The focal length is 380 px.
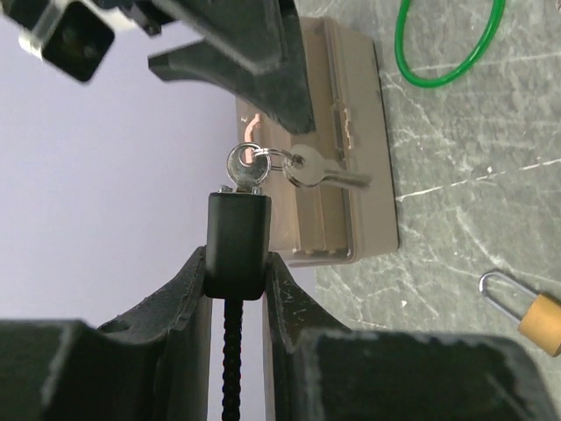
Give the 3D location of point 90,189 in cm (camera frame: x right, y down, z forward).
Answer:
(-35.7, -4.0, 69.1)

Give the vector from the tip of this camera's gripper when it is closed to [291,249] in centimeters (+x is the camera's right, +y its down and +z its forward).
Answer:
(3.1, 4.2, 43.7)

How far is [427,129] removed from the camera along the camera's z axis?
61.1 cm

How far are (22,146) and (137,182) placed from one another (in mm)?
206

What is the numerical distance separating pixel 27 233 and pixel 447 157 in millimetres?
700

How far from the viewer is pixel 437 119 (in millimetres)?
594

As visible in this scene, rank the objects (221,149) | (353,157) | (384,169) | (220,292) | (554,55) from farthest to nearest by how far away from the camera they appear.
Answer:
(221,149) > (384,169) > (353,157) > (554,55) > (220,292)

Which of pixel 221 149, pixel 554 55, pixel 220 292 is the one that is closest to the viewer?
pixel 220 292

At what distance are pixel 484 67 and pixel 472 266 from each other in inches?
10.79

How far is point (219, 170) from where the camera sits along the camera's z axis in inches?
32.54

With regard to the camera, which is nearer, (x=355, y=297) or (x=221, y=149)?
(x=355, y=297)

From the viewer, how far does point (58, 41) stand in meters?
0.219

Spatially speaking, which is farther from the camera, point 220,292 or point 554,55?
point 554,55

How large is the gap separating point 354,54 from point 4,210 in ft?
2.173

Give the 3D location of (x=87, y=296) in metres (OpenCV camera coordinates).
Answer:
(-0.352, 0.156, 0.665)

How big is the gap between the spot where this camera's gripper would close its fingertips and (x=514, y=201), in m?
0.466

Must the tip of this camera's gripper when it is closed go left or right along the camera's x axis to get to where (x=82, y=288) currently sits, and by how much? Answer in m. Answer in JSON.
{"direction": "left", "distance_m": 0.344}

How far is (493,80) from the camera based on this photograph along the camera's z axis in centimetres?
51.7

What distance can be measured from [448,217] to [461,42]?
254 mm

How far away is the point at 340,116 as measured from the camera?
0.626 meters

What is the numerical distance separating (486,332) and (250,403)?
0.494m

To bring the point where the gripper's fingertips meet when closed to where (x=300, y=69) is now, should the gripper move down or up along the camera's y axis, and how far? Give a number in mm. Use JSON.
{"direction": "up", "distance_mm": 99}

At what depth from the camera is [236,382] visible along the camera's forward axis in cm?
11.2

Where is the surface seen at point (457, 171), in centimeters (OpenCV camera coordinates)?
(25.7, -5.7, 56.6)

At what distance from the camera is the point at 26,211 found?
0.633 meters

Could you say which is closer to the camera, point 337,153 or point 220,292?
point 220,292

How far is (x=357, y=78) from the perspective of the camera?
0.663 metres
